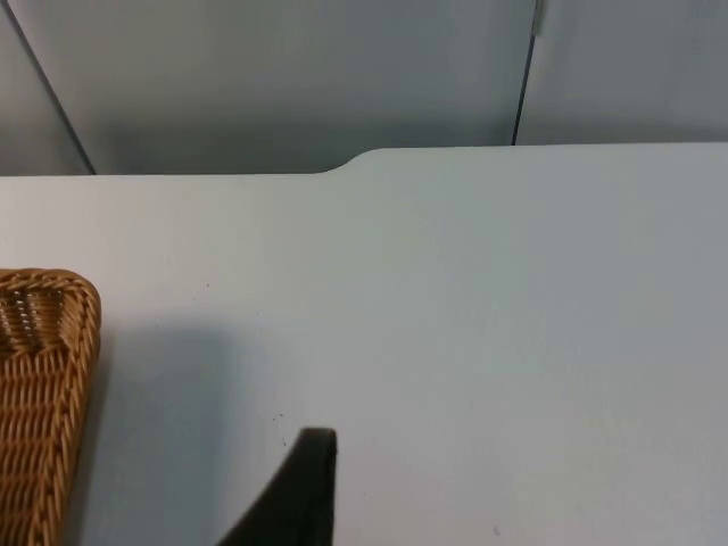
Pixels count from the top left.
Q1. Compute the norm of the vector from pixel <556, 238> to pixel <265, 126>. Report lengths in inches. Just the number.
A1. 10.7

Q2. Which sits closer to the camera, pixel <255, 296> or pixel <265, 126>, in this frame?
A2. pixel <255, 296>

Q3. Say the depth of pixel <556, 238>. Report lengths in inches. Just the number.
A3. 21.1

